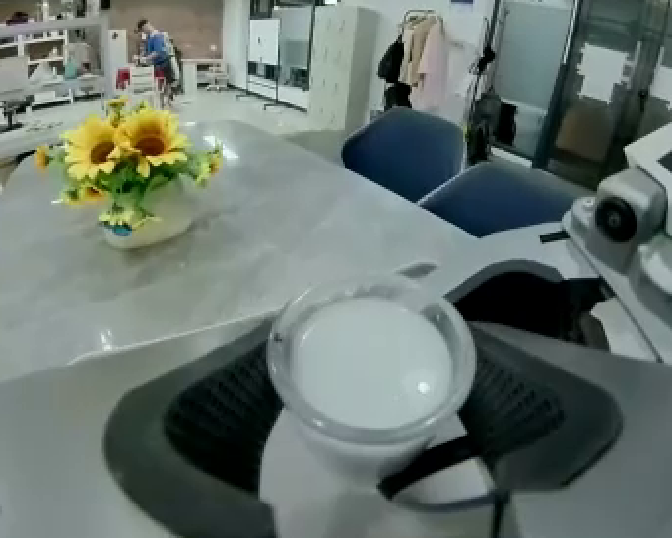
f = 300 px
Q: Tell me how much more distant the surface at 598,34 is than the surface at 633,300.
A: 161 cm
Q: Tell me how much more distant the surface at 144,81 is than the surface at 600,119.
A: 145 cm
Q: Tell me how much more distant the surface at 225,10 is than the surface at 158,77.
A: 101 cm
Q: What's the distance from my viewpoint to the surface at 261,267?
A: 37 cm
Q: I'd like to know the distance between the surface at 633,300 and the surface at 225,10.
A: 762 cm
